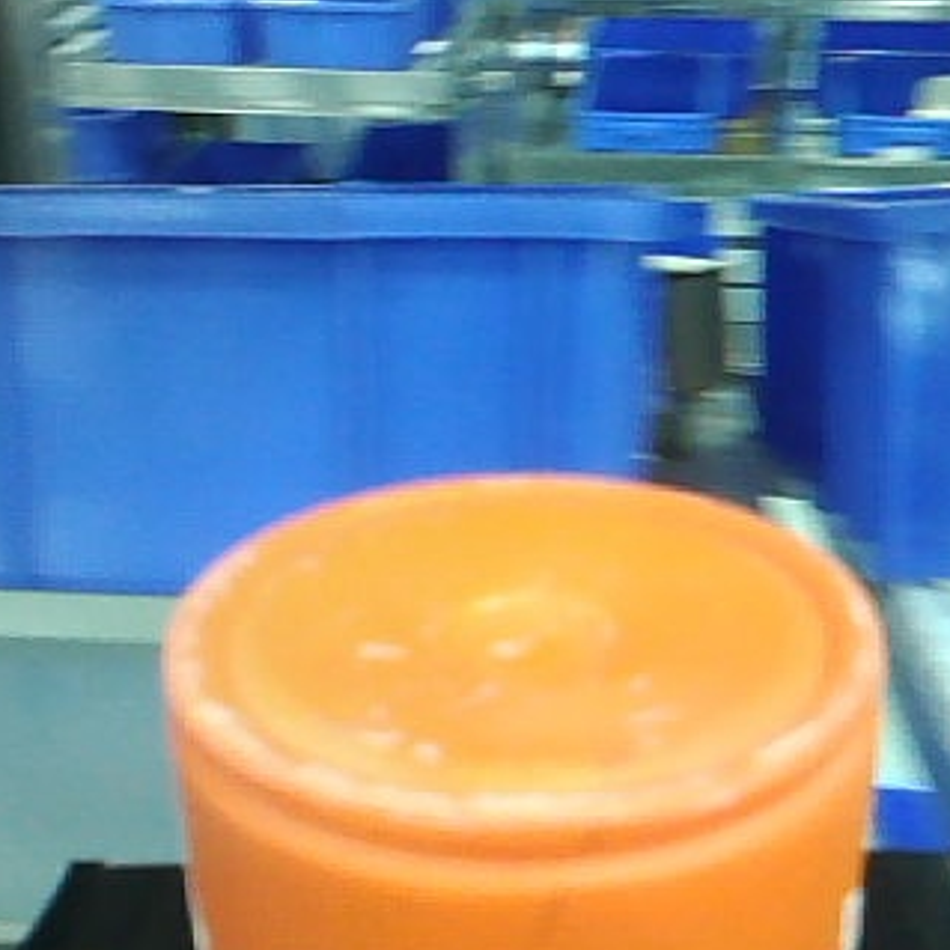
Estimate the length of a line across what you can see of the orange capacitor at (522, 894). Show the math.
Actual size ≈ 3.9 cm
Edge pixels: (189, 894), (859, 894)
Apparent size = 859 − 189 = 670 px
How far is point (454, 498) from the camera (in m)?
0.101
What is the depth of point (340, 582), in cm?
9.3
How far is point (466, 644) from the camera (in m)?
0.087
